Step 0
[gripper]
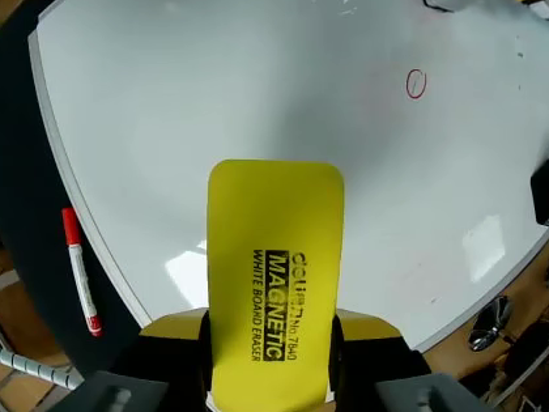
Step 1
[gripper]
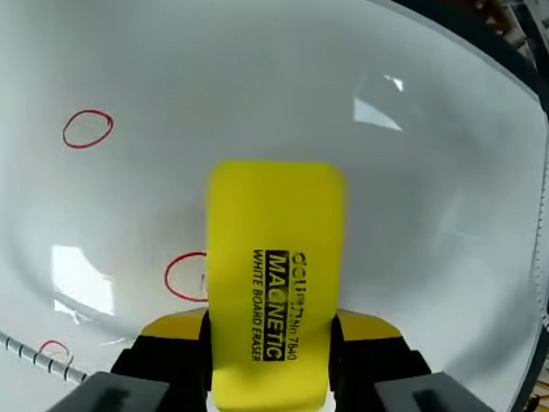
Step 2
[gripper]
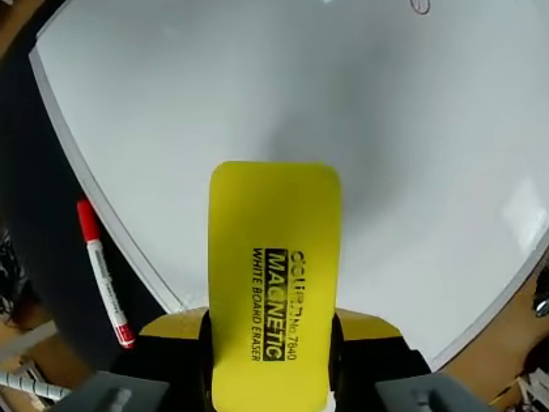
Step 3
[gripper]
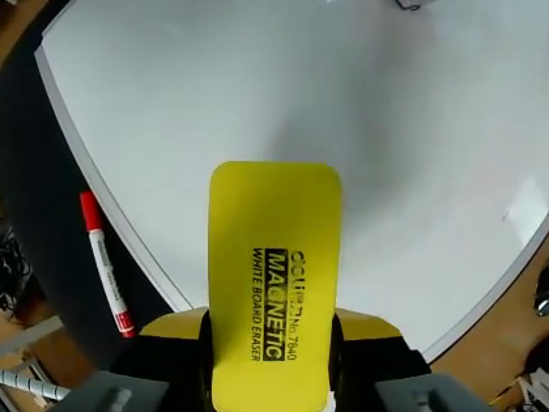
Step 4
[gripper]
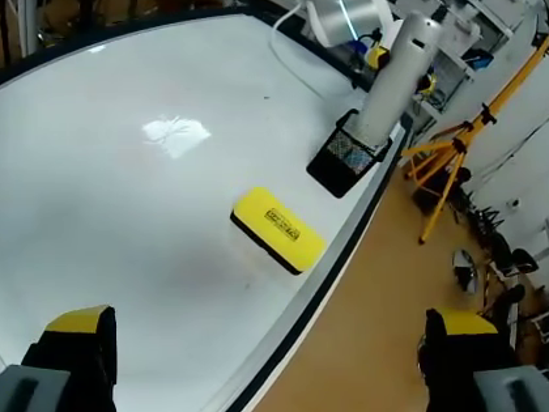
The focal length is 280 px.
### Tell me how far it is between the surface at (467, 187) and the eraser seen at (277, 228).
Roughly 2.635 m

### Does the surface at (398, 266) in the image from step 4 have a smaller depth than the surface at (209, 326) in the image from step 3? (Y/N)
N

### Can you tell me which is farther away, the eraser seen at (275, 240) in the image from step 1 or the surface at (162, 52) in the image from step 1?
The surface at (162, 52) in the image from step 1

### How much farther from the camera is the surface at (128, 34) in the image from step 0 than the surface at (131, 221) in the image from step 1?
0.067 m

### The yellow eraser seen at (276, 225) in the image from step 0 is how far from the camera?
Roughly 0.088 m

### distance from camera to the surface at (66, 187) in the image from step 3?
Roughly 0.225 m

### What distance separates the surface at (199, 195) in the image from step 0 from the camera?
Roughly 0.226 m

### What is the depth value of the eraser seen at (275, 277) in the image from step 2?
Roughly 0.091 m

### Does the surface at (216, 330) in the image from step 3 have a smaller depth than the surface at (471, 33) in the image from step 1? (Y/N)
Y

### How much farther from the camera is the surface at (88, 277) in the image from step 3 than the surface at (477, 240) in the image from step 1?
0.045 m

